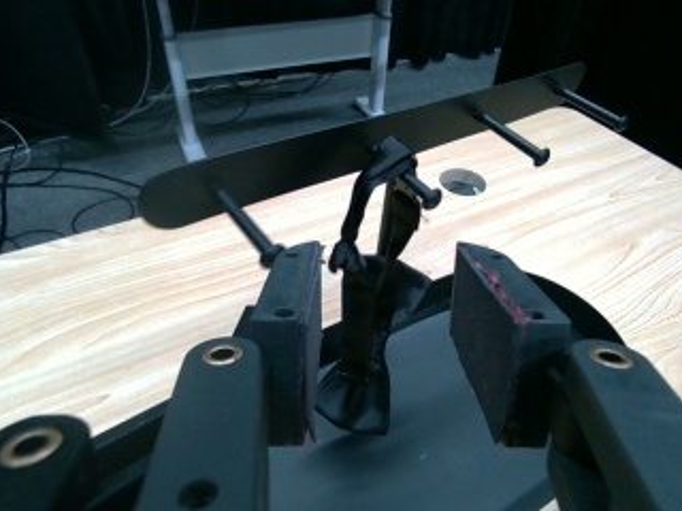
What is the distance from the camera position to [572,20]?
50.18 inches

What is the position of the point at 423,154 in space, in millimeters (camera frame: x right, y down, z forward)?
(94, -116, 529)

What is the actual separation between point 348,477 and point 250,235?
19.3cm

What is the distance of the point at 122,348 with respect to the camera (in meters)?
0.331

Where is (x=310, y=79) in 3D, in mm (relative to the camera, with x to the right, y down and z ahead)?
(-142, -809, 2128)

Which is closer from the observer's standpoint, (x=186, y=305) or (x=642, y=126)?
(x=186, y=305)

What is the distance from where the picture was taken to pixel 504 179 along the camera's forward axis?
0.501 meters

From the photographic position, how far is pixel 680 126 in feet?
3.549

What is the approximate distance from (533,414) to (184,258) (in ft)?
1.190

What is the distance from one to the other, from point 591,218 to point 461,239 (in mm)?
143

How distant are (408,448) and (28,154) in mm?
1816

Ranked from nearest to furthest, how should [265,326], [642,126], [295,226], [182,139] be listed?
[265,326] → [295,226] → [642,126] → [182,139]

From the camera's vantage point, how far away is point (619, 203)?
47.7 cm

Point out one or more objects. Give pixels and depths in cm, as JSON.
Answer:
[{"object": "small strap-like pouch", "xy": [367, 320], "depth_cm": 22.8}, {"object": "black tray", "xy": [446, 437], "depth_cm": 29.1}, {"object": "rack", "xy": [339, 160], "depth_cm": 18.5}]

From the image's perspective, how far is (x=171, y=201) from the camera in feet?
0.499

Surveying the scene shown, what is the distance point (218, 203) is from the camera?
0.163 meters

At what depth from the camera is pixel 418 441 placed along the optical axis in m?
0.288

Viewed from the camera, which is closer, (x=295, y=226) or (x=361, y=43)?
(x=295, y=226)
